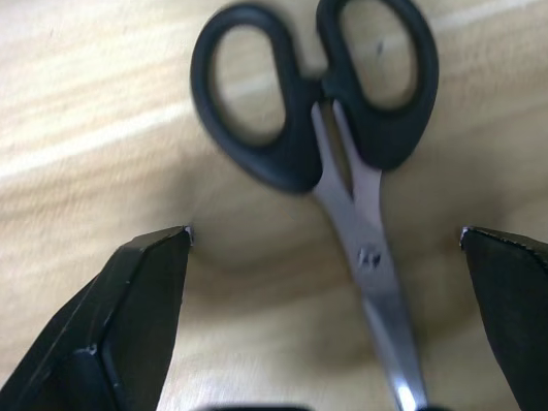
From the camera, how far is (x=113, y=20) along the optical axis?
4.56 inches

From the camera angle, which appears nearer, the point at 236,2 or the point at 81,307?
the point at 81,307

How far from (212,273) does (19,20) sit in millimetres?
90

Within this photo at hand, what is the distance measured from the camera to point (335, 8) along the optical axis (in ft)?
0.352

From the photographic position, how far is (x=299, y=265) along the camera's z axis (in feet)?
0.348

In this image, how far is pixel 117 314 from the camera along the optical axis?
0.218 feet

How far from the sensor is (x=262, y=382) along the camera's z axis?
105 millimetres

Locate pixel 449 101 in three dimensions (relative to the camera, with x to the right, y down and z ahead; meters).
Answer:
(0.047, -0.028, 0.108)

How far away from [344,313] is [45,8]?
118 mm

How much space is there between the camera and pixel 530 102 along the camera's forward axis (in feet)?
0.352

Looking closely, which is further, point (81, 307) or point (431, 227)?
point (431, 227)

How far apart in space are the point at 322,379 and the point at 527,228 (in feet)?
0.220

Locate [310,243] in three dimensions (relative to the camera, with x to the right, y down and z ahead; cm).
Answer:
(0.9, 1.0, 10.6)

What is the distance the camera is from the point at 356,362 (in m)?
0.103

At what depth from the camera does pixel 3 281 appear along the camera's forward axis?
11.2 cm

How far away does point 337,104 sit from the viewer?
0.347 ft

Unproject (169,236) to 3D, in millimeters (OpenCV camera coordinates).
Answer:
(-23, 7, 91)

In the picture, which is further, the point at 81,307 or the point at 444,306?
the point at 444,306

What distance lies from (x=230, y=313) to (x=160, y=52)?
0.074 meters

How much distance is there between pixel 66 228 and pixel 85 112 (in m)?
0.032

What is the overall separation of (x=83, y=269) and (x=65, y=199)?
1.9cm
